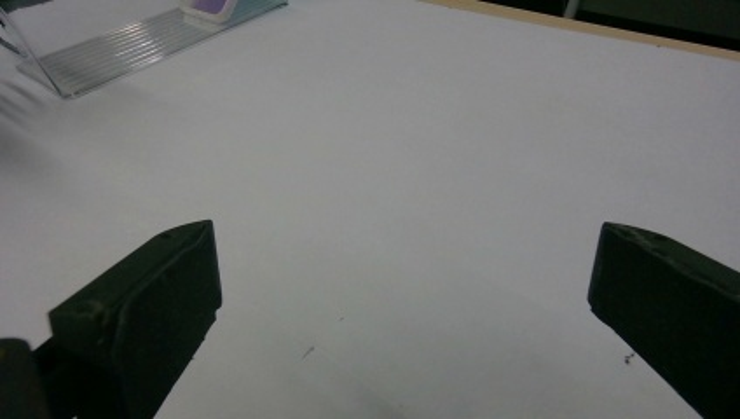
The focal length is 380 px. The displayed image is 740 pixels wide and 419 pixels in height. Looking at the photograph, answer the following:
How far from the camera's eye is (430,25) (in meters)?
0.380

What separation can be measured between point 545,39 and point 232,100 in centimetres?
28.6

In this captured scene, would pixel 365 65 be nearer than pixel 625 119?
No

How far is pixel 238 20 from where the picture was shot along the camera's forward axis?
395 millimetres

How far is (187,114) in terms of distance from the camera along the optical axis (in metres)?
0.278

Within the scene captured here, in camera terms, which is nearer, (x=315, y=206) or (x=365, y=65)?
(x=315, y=206)

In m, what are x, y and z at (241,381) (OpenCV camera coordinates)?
(-0.050, 0.068, 0.148)

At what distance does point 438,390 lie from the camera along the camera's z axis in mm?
145

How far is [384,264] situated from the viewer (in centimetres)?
18.5

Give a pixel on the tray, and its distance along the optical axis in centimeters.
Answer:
(131, 46), 35.8 centimeters

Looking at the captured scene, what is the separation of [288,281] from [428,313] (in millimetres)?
66

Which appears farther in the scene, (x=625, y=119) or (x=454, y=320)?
(x=625, y=119)

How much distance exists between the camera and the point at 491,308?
0.168 metres

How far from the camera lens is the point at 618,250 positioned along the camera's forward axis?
0.076 m

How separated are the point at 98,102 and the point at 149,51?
0.085 m

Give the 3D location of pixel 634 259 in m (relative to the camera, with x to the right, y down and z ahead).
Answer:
(0.051, 0.010, 0.072)

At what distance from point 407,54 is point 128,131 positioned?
0.231 meters

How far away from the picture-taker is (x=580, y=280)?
0.580 feet
